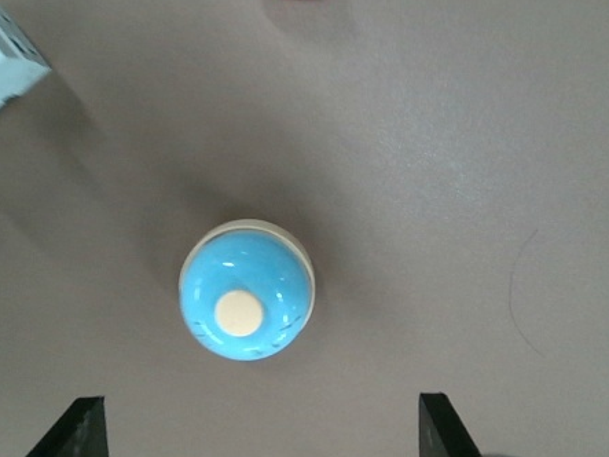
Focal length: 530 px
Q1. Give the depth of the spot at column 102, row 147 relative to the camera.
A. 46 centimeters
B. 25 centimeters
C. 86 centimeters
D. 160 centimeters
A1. B.

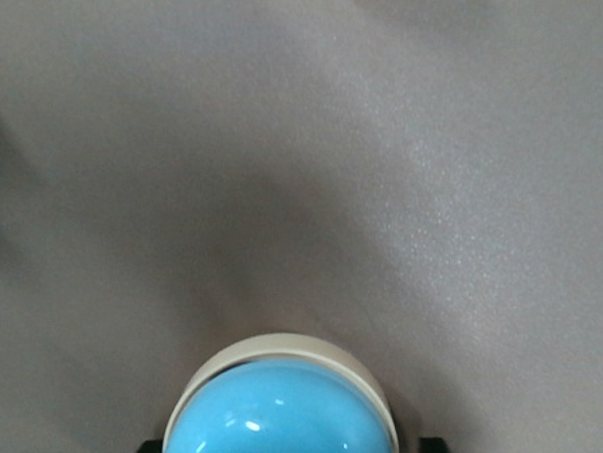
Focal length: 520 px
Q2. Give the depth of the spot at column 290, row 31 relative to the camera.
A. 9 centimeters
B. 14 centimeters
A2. B.

